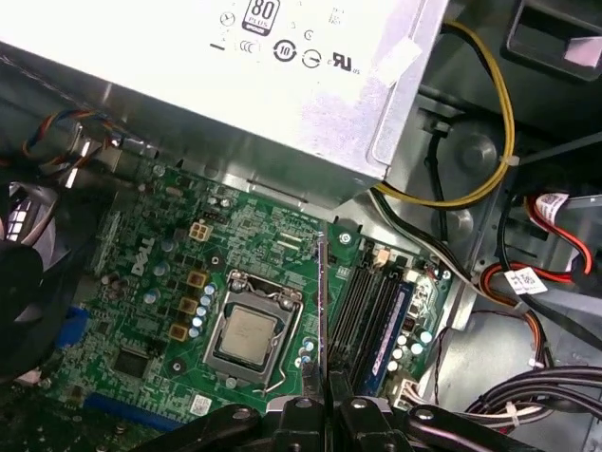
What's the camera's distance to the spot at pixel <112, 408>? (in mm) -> I'd say 236 mm.
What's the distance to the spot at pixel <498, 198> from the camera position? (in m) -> 0.260 m or so.
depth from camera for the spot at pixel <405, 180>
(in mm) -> Roughly 264 mm from the viewpoint.
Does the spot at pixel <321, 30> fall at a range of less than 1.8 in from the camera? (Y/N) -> N
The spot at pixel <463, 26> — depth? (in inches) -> Approximately 7.0 in.
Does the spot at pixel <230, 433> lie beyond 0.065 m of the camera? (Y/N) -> Y
